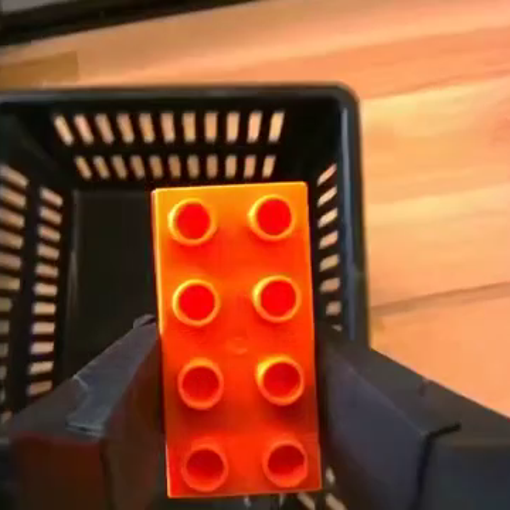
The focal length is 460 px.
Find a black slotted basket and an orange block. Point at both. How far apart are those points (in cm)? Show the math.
Black slotted basket: at (20, 242), depth ≈ 15.3 cm
Orange block: at (235, 333), depth ≈ 9.3 cm
Offset across the image ≈ 7.0 cm
Depth offset = 15.3 - 9.3 = 6.0 cm
Distance = √(offset across the image² + depth offset²) = √(7.0² + 6.0²) = 9.2 cm
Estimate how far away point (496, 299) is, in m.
0.174
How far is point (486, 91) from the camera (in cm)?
18.7
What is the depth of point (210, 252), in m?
0.094
